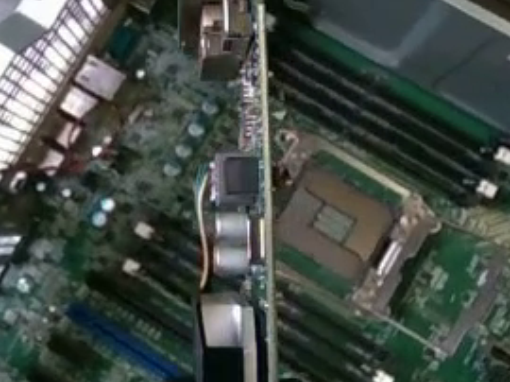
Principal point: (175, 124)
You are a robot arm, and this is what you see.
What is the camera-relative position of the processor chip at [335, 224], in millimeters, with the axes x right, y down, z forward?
[88, 55, 410]
